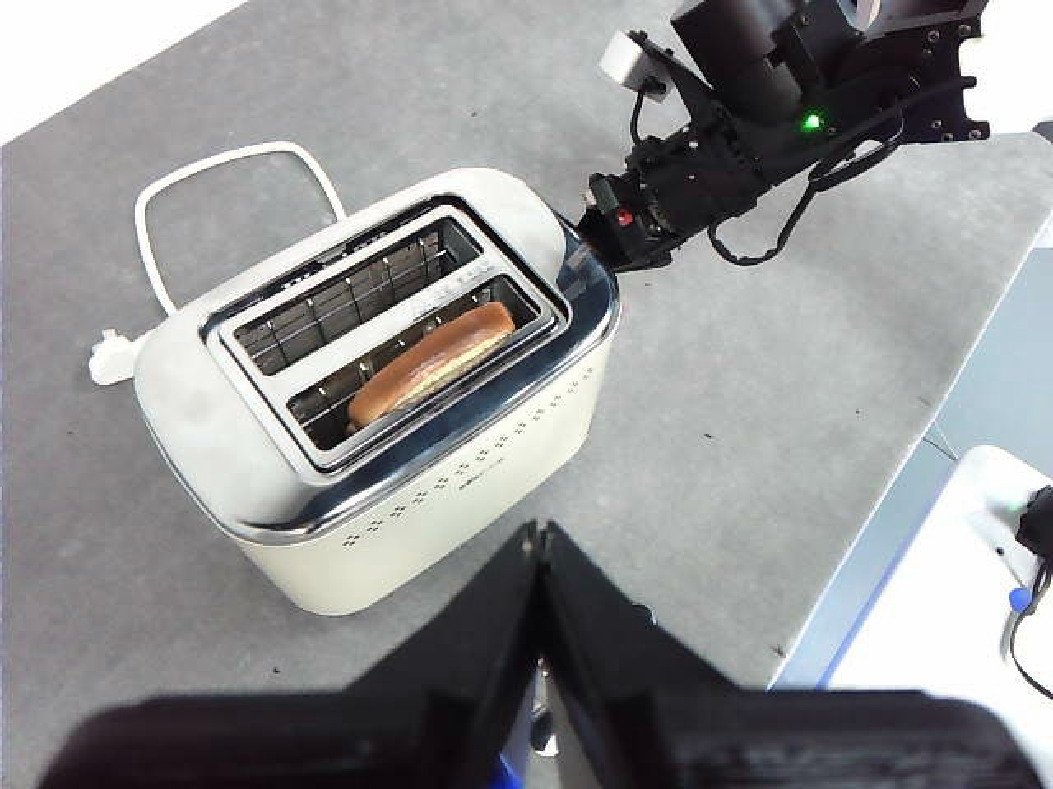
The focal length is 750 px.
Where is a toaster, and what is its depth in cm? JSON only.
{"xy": [341, 510], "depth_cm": 34.9}
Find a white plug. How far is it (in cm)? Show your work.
Position in the image: (111, 365)
Edges: (115, 382), (120, 334)
Span in the image = sqrt((120 - 115)^2 + (382 - 334)^2) = 48 px
Physical span ≈ 3.6 cm
Depth = focal length * physical span / span in the image = 750 * 3.6 / 48 = 56.2 cm
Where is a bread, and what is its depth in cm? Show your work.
Position in the image: (458, 344)
Edges: (347, 411), (508, 314)
Span in the image = sqrt((508 - 347)^2 + (411 - 314)^2) = 188 px
Physical span ≈ 9.9 cm
Depth = focal length * physical span / span in the image = 750 * 9.9 / 188 = 39.5 cm
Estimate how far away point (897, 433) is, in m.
0.59
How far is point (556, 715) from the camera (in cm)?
10.6
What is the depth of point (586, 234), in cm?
49.2
